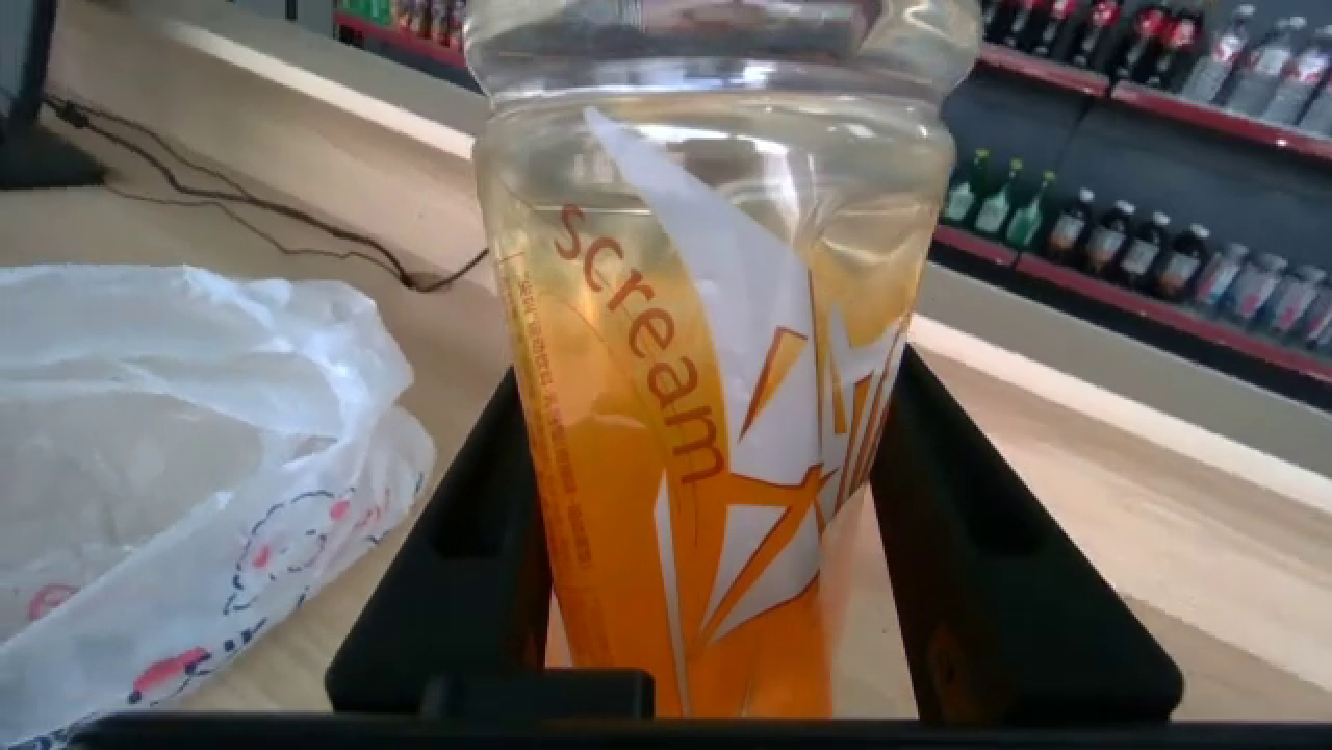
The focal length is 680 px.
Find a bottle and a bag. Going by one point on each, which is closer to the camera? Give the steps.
Bottle: pixel (1074, 217), depth ≈ 161.1 cm
Bag: pixel (219, 459), depth ≈ 35.5 cm
Comparison: 35.5 < 161.1
Answer: bag
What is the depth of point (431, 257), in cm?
64.8
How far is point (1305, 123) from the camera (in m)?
1.356
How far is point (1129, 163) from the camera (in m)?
1.586
